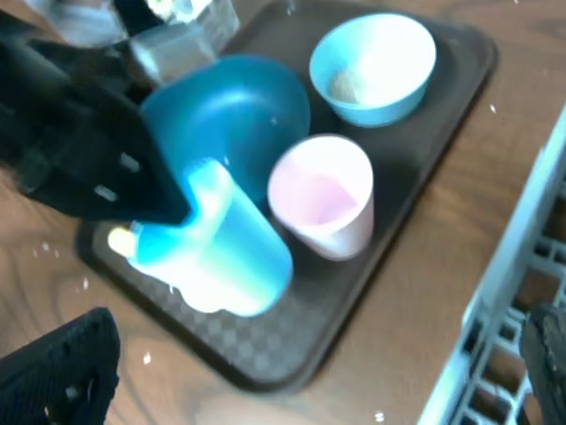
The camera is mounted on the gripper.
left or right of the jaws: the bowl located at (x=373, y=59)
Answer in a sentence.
Compared with the jaws, the bowl located at (x=373, y=59) is off to the right.
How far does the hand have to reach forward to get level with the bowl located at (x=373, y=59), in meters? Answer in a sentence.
In the pointing direction, the distance still to close between the jaws and the bowl located at (x=373, y=59) is 0.390 m.
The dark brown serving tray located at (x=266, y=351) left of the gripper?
Yes
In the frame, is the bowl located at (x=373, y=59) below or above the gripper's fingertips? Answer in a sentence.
The bowl located at (x=373, y=59) appears above the gripper's fingertips in the frame.
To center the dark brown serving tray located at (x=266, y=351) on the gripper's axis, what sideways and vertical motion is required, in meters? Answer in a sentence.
Aligning the claw with the dark brown serving tray located at (x=266, y=351) in the end effector's frame takes 0.038 m left and 0.187 m down.
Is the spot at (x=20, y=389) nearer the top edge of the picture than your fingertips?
No.
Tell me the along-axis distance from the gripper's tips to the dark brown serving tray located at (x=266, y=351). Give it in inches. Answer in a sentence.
Depth-wise, along the approach, the dark brown serving tray located at (x=266, y=351) lies in front of the fingers by 7.1 in.
